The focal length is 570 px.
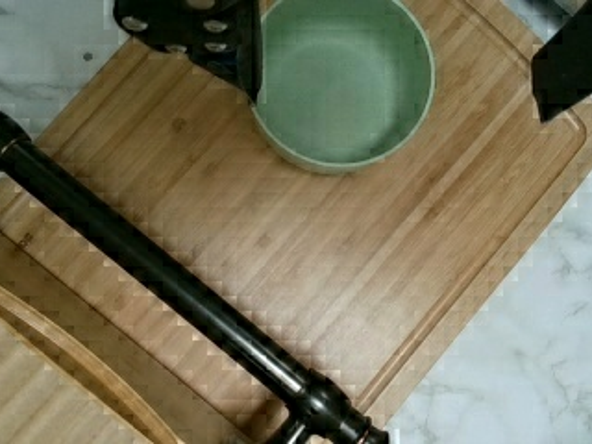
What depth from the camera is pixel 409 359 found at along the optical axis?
0.381 m

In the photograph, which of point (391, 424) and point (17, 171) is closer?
point (17, 171)

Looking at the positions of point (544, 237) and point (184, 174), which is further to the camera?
point (544, 237)

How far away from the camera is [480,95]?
1.306ft

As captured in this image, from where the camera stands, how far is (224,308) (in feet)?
1.007

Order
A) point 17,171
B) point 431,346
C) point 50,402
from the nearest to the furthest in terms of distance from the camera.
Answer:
point 17,171, point 50,402, point 431,346

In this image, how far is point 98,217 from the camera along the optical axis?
303mm

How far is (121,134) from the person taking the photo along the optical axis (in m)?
0.377

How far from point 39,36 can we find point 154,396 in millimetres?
265

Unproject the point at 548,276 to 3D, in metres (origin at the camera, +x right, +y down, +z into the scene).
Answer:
(0.178, 0.039, 0.410)

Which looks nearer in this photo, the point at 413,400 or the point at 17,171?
the point at 17,171

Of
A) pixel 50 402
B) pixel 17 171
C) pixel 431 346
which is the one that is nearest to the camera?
pixel 17 171

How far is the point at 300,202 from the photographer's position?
0.383 metres

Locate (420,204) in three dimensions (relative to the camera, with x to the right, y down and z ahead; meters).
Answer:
(0.084, -0.012, 0.389)

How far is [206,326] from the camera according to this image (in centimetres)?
30.4

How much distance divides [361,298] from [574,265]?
15.9 centimetres

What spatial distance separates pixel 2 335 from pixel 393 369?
0.248 m

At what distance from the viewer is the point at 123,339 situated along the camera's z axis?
1.137ft

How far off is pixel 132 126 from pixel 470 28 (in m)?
0.243

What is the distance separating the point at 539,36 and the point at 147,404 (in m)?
0.357

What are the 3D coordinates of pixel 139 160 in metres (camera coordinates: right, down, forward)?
(-0.104, -0.041, 0.377)

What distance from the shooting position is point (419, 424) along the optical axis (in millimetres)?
394

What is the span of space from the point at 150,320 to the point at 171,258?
3.14 inches
